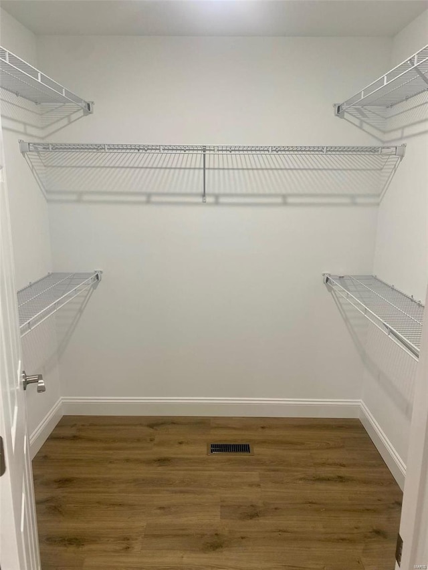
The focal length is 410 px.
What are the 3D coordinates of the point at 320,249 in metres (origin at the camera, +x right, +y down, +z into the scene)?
(0.71, -0.24, 2.72)

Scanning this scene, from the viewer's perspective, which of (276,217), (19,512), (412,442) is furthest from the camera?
(276,217)

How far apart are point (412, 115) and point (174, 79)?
4.56 ft

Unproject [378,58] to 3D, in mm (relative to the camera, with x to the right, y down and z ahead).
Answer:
(993, -1365, 2463)

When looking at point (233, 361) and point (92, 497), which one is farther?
point (233, 361)

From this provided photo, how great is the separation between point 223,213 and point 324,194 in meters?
0.66

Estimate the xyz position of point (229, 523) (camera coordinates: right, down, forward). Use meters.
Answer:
(0.08, 1.19, 2.05)

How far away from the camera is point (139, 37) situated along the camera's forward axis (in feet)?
8.01

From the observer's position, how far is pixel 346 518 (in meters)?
2.08

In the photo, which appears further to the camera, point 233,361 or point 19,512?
point 233,361

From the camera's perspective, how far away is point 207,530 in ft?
6.59

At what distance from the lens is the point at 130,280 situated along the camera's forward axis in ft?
9.11

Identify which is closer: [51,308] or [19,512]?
[19,512]

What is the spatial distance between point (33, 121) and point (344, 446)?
281cm

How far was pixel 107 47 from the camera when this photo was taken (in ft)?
8.05

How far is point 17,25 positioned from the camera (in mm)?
2230

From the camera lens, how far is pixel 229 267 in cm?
275

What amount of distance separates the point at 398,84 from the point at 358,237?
0.94 m

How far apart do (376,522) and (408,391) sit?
2.23ft

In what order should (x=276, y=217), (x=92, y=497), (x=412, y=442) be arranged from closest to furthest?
(x=412, y=442)
(x=92, y=497)
(x=276, y=217)

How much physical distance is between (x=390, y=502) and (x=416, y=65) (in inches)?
82.8

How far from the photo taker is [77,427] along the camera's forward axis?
2.83 m

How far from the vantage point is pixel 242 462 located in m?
2.48
